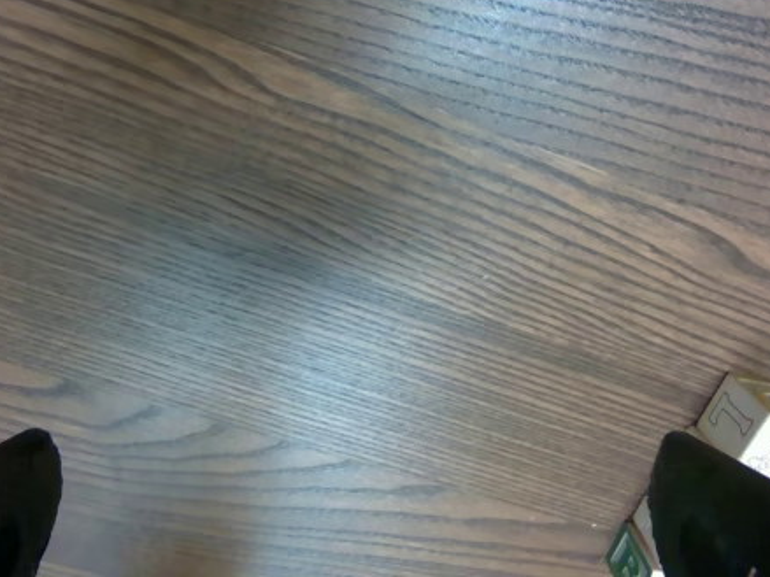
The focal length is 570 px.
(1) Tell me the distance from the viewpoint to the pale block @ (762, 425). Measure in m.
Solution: The picture puts the pale block @ (762, 425) at a depth of 0.226 m.
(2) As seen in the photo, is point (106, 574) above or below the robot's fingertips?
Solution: Point (106, 574) appears below the robot's fingertips in the photo.
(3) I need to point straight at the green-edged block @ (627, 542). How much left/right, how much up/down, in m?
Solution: Depth aside, aligning with the green-edged block @ (627, 542) needs a move of 0.140 m to the right and 0.177 m down.
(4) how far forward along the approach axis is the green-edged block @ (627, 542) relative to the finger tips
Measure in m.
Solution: Only counting the approach direction, the green-edged block @ (627, 542) is forward of the fingertip plane by 0.121 m.
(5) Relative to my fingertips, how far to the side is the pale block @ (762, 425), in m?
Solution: The horizontal offset in the image from the tool tip to the pale block @ (762, 425) is 0.167 m to the right.
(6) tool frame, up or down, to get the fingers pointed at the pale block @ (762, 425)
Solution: In the gripper frame, pointing straight at the pale block @ (762, 425) requires the gripper to move down.
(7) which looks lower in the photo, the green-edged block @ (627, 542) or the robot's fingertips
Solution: In the photo, the green-edged block @ (627, 542) appears lower than the robot's fingertips.
